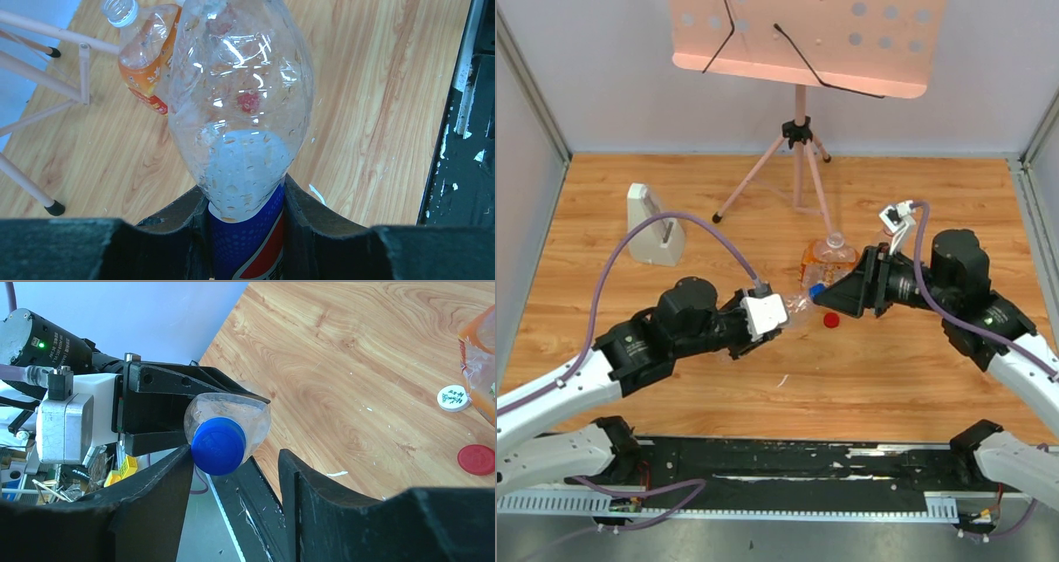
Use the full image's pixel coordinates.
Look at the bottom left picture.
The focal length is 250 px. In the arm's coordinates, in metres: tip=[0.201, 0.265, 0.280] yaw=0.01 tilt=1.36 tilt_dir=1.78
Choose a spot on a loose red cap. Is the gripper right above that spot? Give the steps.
Loose red cap: pixel (476, 459)
Going straight down, the gripper lands at: (235, 450)
Gap right in the image ~ 0.098 m
Gap up in the image ~ 0.022 m (measured in the arm's xy plane; from this camera angle, the point appears below the landing spot)
Image right, in the arm's axes = (cos(yaw), sin(yaw)) = (cos(0.01), sin(0.01)) = (1.000, 0.010)
Image up, in the arm's axes = (-sin(yaw), cos(yaw)) = (-0.010, 1.000)
Move = gap right * image right + gap up * image up = 0.098 * (1.000, 0.010) + 0.022 * (-0.010, 1.000) = (0.098, 0.023) m
Target = tip + move = (0.201, 0.265) + (0.098, 0.023) = (0.299, 0.288) m
Distance to move = sqrt(0.098**2 + 0.023**2) = 0.101 m
Lined up (within 0.02 m)? 0.101 >= 0.02, so no
